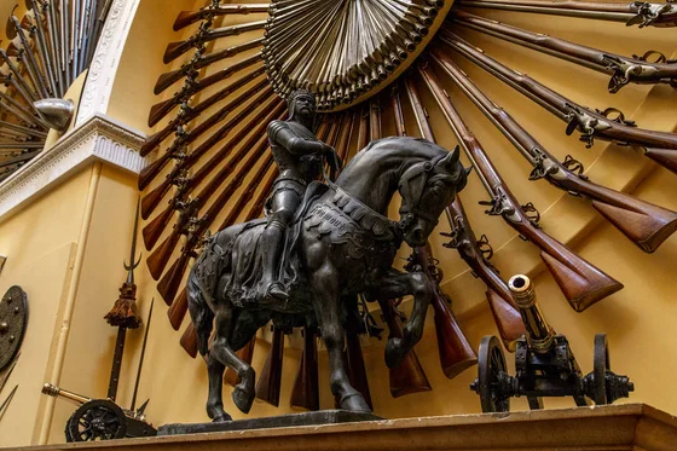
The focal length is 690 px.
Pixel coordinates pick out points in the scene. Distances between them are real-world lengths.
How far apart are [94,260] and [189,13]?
4.58 ft

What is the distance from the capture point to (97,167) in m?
3.56

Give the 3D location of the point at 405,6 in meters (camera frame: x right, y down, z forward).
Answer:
(0.23, -0.74, 2.32)

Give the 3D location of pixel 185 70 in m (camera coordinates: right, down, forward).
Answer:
(-0.75, -0.76, 3.39)

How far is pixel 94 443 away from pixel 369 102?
1.45 meters

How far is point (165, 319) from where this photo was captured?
3.24m

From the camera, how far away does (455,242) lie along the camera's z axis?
2.00m

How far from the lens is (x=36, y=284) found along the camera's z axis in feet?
11.5

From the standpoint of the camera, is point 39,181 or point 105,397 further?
point 39,181

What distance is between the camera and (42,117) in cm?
400

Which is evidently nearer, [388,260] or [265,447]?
[265,447]

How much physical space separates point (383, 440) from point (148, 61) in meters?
3.12

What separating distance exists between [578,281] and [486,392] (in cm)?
53

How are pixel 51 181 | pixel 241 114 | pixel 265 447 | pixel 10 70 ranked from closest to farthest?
pixel 265 447
pixel 241 114
pixel 51 181
pixel 10 70

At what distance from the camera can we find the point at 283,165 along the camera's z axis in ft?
6.80

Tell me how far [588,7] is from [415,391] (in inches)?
47.6

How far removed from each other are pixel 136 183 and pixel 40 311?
804 mm

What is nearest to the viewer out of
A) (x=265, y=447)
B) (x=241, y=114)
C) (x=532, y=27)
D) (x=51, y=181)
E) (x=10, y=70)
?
(x=265, y=447)

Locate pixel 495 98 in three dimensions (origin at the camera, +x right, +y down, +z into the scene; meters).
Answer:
(0.51, -0.41, 2.23)

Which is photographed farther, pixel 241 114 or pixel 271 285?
pixel 241 114

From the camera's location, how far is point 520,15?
224 centimetres

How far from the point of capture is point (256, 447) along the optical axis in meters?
1.53

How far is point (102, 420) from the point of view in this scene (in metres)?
2.46
